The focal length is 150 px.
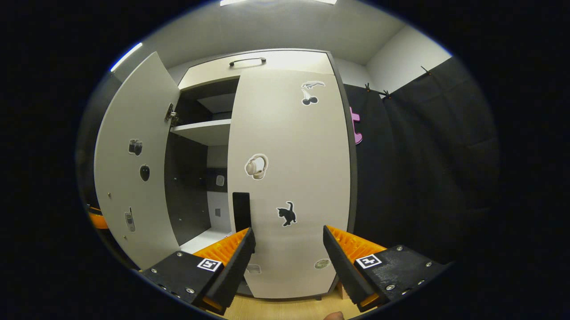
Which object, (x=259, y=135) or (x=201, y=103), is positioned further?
(x=201, y=103)

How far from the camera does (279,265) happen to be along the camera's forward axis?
0.820ft

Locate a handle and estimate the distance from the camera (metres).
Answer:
(246, 61), 0.326 metres

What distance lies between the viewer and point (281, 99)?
0.29 meters

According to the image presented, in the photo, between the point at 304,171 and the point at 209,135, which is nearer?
the point at 304,171

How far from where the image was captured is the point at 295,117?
0.29m

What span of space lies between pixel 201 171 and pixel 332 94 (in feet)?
1.92

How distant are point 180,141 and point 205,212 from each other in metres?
0.36

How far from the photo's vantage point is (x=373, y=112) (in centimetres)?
79.0

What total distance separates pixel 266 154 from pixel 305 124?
10.7cm

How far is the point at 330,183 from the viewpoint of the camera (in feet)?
0.88

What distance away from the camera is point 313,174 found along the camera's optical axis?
27.2 centimetres

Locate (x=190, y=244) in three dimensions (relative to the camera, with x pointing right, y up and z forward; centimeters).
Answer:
(-34.0, -33.2, 34.2)

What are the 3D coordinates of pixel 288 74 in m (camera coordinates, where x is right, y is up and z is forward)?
(0.008, 0.265, 0.307)

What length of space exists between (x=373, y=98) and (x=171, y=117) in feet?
3.93

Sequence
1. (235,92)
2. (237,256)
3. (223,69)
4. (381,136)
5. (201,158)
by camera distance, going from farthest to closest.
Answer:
1. (381,136)
2. (201,158)
3. (235,92)
4. (223,69)
5. (237,256)

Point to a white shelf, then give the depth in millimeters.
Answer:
(202, 130), 370 millimeters

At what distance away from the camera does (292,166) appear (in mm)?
274

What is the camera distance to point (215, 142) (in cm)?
52.6
